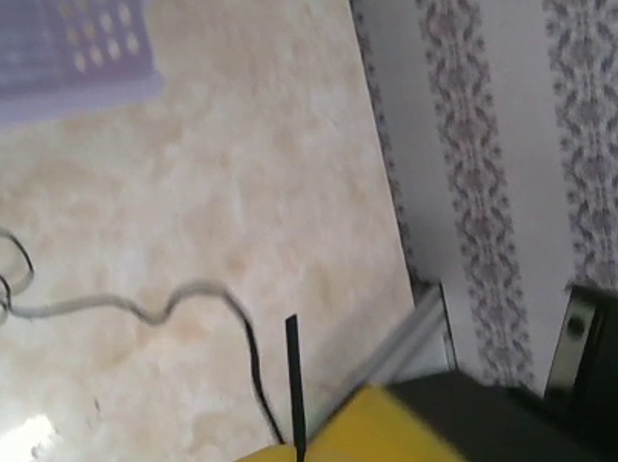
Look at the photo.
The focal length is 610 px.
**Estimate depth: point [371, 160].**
665 mm

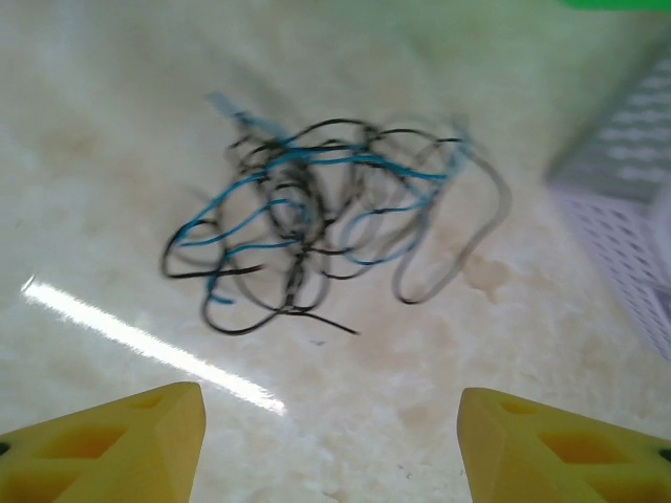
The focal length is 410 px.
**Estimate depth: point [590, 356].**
360 mm

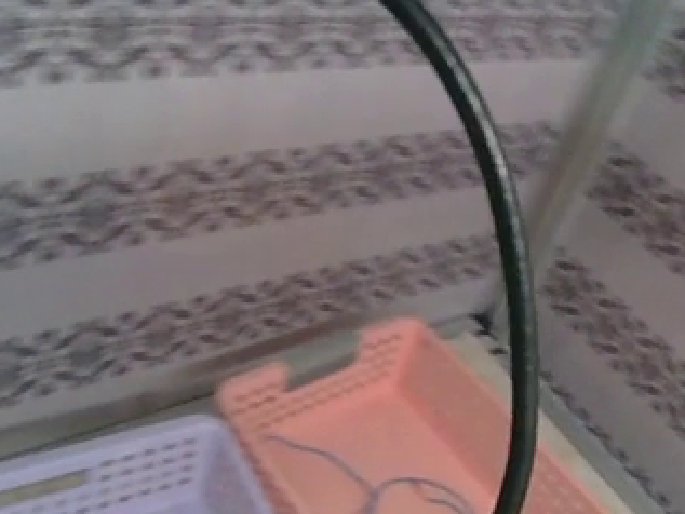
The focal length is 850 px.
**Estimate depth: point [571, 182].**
826 mm

